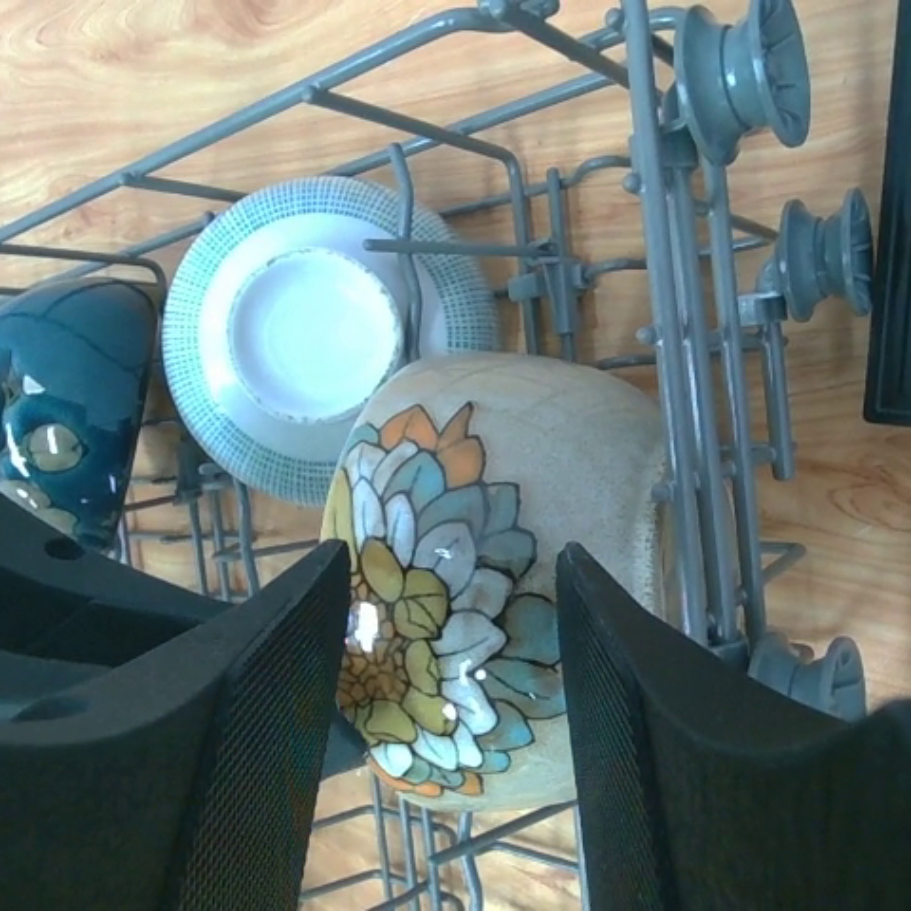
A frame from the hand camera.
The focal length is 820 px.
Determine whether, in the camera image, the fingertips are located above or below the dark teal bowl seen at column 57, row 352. below
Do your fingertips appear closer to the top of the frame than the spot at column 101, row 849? yes
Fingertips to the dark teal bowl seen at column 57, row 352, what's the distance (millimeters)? 234
